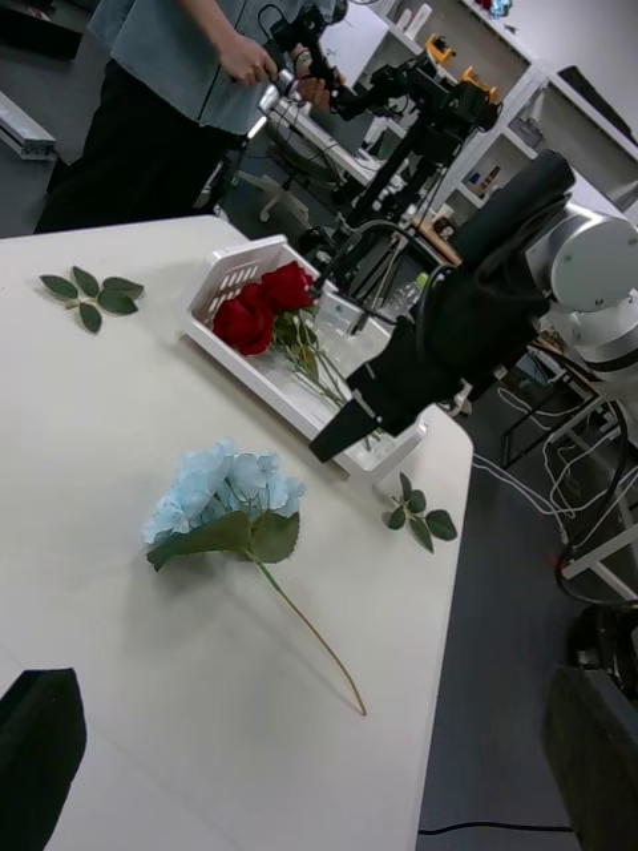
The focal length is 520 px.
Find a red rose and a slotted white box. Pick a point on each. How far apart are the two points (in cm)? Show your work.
Red rose: at (291, 285), depth ≈ 75.9 cm
Slotted white box: at (219, 275), depth ≈ 71.0 cm
Gap in the image plane ≈ 9.5 cm
Depth gap = 75.9 - 71.0 = 4.9 cm
Total distance = √(gap in the image plane² + depth gap²) = √(9.5² + 4.9²) = 10.7 cm
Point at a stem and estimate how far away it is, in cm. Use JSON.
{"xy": [251, 556], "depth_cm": 51.2}
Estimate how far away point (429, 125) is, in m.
0.994
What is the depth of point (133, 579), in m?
0.439
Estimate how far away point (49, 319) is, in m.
0.586
